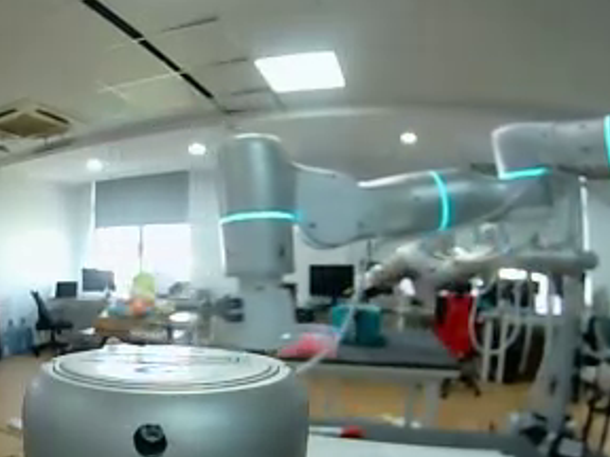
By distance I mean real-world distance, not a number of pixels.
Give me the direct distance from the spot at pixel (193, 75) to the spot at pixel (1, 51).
They're about 149.4 centimeters apart.

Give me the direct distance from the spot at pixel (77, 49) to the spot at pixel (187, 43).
They're about 76.8 centimeters apart.

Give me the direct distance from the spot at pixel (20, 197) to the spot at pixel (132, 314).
They're about 374.5 centimeters apart.

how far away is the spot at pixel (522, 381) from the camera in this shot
It's roughly 439.7 centimeters from the lens.

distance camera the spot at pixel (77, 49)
About 268.5 centimeters from the camera.

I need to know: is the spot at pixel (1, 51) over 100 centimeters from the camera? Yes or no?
Yes

